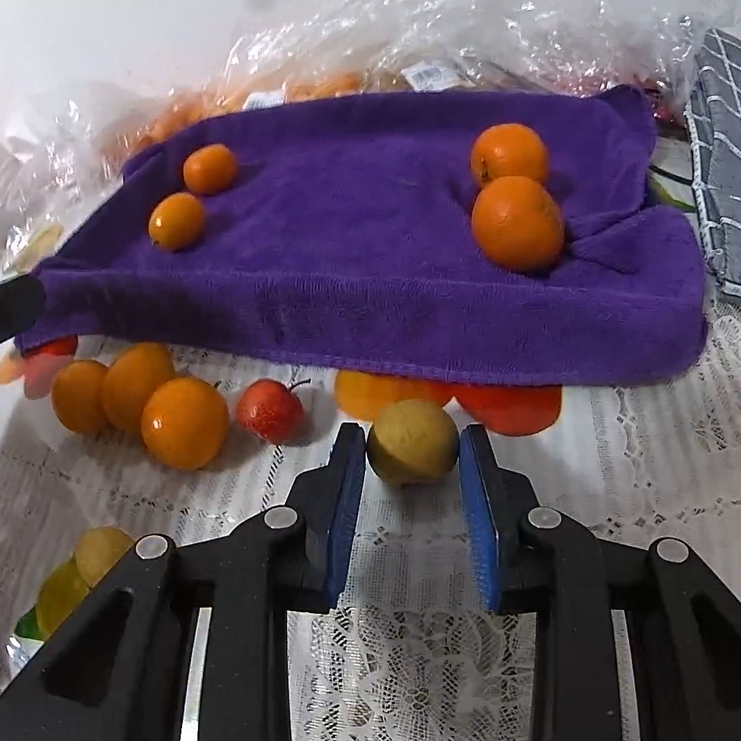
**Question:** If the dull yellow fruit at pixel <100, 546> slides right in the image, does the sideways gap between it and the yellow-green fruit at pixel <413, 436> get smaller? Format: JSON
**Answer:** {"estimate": "yes"}

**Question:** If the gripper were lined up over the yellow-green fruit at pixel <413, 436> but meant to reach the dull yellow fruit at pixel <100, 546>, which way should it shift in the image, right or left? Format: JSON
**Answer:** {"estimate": "left"}

